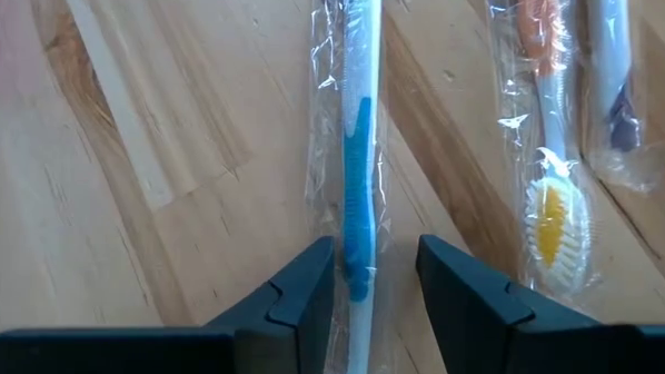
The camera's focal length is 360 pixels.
Input: depth from camera for pixel (439, 116)
Use m. Roughly is fine. Digits only.
Output: 0.11
Input: depth from camera for pixel (158, 18)
Use m. Roughly is fine. Digits only.
Output: 0.13
Input: depth from camera for pixel (186, 158)
Use m. Roughly is fine. Digits only.
Output: 0.12
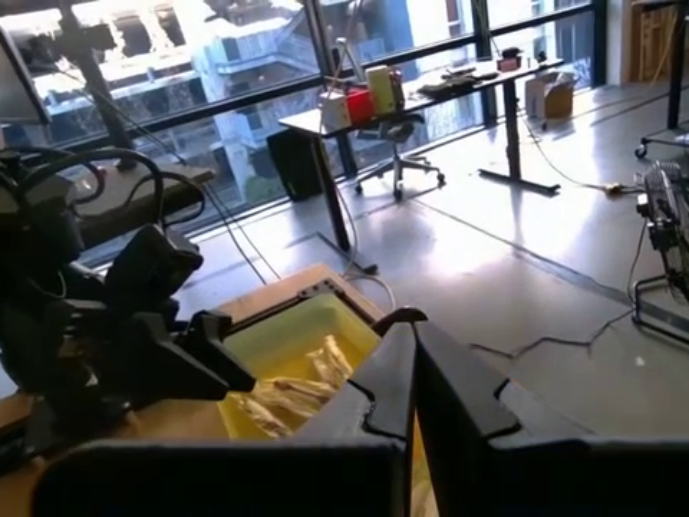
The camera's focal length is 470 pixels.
Input: depth from camera for pixel (379, 101)
Use m. Roughly is fine. Digits only.
Output: 2.34
Input: depth from camera for pixel (487, 46)
Use m. Roughly is fine. Digits only.
Output: 4.20
Input: depth from camera for pixel (523, 167)
Use m. Roughly is fine. Digits only.
Output: 3.40
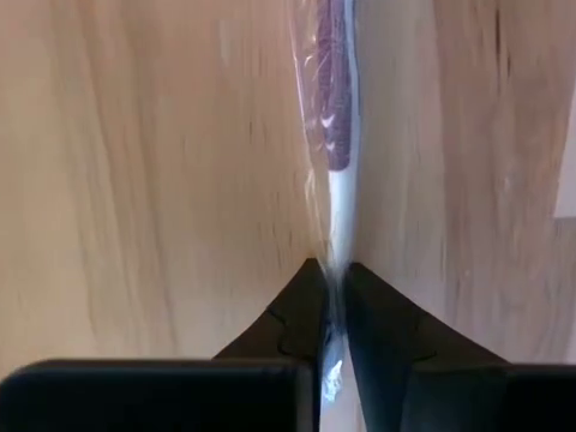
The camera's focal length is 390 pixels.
Input: depth from camera for pixel (461, 231)
Use m. Roughly is fine. Digits only.
Output: 0.09
Input: depth from camera for pixel (75, 113)
Use m. Roughly is fine. Digits only.
Output: 0.08
Input: depth from camera for pixel (352, 54)
Use m. Roughly is fine. Digits only.
Output: 0.08
